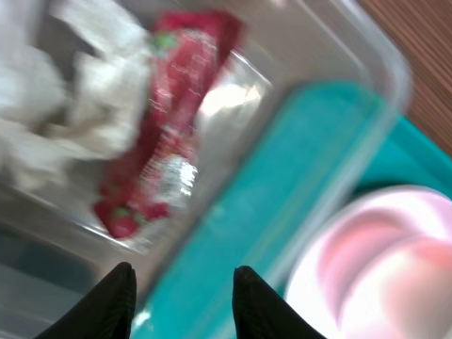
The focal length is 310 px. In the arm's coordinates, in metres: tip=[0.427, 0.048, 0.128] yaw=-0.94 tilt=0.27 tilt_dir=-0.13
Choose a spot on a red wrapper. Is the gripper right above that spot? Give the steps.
Red wrapper: pixel (150, 172)
Where the gripper would land: (150, 170)
Gap right in the image ≈ -0.004 m
Gap up in the image ≈ 0.009 m
Image right, in the arm's axes = (cos(yaw), sin(yaw)) = (cos(-0.94), sin(-0.94)) = (0.590, -0.808)
Image up, in the arm's axes = (-sin(yaw), cos(yaw)) = (0.808, 0.590)
Move = gap right * image right + gap up * image up = -0.004 * (0.590, -0.808) + 0.009 * (0.808, 0.590) = (0.005, 0.009) m
Target = tip + move = (0.427, 0.048) + (0.005, 0.009) = (0.432, 0.057) m
Length of the move = sqrt(0.005^2 + 0.009^2) = 0.010 m
Lined up (within 0.02 m)? 0.010 < 0.02, so yes
